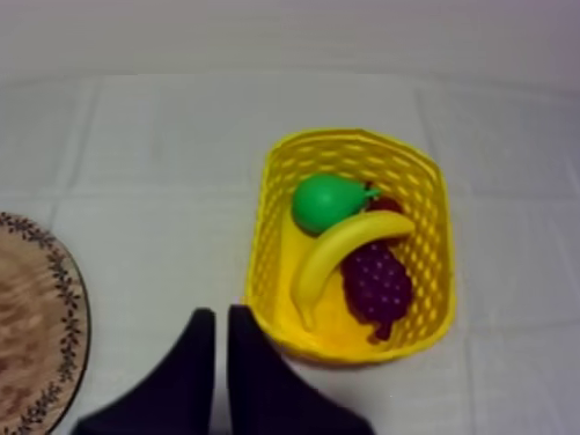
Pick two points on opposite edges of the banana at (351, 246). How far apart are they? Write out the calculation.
Actual size ≈ 12.8 cm
Endpoints: (292, 299), (390, 212)
Apparent size = sqrt((390 - 292)^2 + (299 - 212)^2) = 131 px
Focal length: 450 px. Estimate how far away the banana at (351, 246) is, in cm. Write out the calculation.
Depth = focal length * actual size / apparent size = 450 * 12.8 / 131 = 44.0 cm
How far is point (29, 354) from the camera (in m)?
0.432
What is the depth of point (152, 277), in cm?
47.4
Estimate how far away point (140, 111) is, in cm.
58.1
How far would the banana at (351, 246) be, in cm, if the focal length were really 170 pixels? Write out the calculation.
Depth = focal length * actual size / apparent size = 170 * 12.8 / 131 = 16.6 cm
